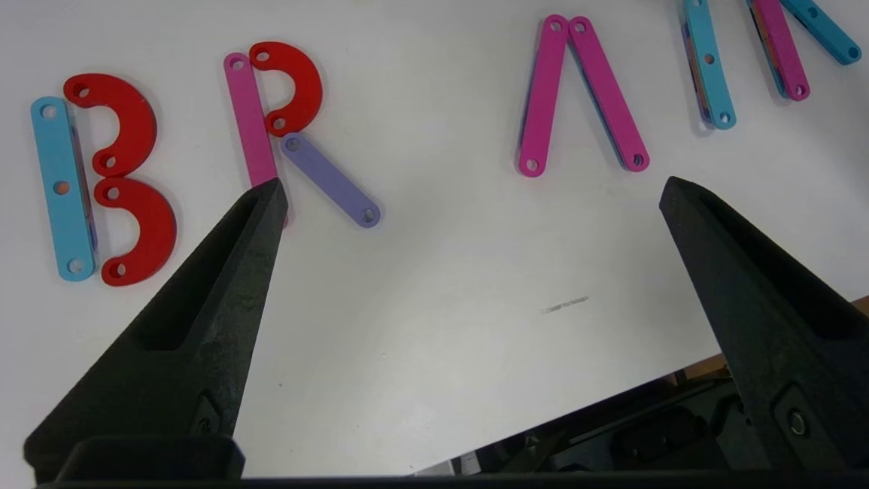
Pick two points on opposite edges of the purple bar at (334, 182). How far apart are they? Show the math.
Real size ≈ 8.8 cm
Endpoints: (285, 136), (377, 223)
Size in pixels = sqrt((377 - 285)^2 + (223 - 136)^2) = 127 px
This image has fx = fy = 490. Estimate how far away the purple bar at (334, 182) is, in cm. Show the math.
Depth = focal length * real size / size in pixels = 490 * 8.8 / 127 = 34.0 cm
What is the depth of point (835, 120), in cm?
41.9
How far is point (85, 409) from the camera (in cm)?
6.7
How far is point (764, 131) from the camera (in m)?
0.406
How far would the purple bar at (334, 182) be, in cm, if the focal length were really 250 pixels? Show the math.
Depth = focal length * real size / size in pixels = 250 * 8.8 / 127 = 17.3 cm
